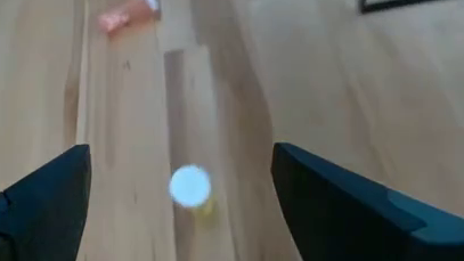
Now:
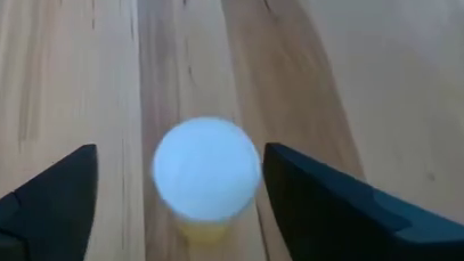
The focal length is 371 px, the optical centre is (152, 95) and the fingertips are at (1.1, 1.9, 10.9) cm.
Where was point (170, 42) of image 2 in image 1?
[184, 111]
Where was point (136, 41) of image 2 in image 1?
[165, 110]
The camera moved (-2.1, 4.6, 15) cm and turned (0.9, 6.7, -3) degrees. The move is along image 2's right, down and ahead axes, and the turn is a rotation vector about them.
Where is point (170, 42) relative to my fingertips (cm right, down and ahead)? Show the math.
In image 1: (184, 111)
Lens distortion: small
With the camera's turn undone = (184, 111) rotated by (-0.9, -6.7, 3) degrees = (140, 117)
Parallax in y = 117 - 42 = 75 px
Pixels from centre = 117 - 95 = 22 px
Depth = (focal length · move down - pixels from centre · move ahead) / parallax = (371 · 4.6 - 22 · 15) / 75 = (1706.6 - 330) / 75 = 1376.6 / 75 = 18.4 cm
Right of the camera = (x - centre x) · depth / focal length = (170 - 152) · 18.4 / 371 = 0.9 cm
Down from the camera = (y - centre y) · depth / focal length = (42 - 95) · 18.4 / 371 = -2.6 cm
Offset = (right, down, depth) - fingertips = (0.9, -2.6, 18.4) - (1.1, 1.9, 10.9) = (-0.2, -4.5, 7.5) cm
If I closed now, would that point be between the fingertips? no
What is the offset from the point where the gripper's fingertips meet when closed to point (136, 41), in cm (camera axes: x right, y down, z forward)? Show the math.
In image 1: (165, 110)
Lens distortion: small
With the camera's turn undone = (165, 110) rotated by (-0.9, -6.7, 3) degrees = (121, 115)
Parallax in y = 115 - 41 = 74 px
Pixels from centre = 115 - 95 = 20 px
Depth = (focal length · move down - pixels from centre · move ahead) / parallax = (371 · 4.6 - 20 · 15) / 74 = (1706.6 - 300) / 74 = 1406.6 / 74 = 19.0 cm
Right of the camera = (x - centre x) · depth / focal length = (136 - 152) · 19.0 / 371 = -0.8 cm
Down from the camera = (y - centre y) · depth / focal length = (41 - 95) · 19.0 / 371 = -2.8 cm
Offset = (right, down, depth) - fingertips = (-0.8, -2.8, 19.0) - (1.1, 1.9, 10.9) = (-1.9, -4.7, 8.1) cm
If I closed now, would that point be between the fingertips? no
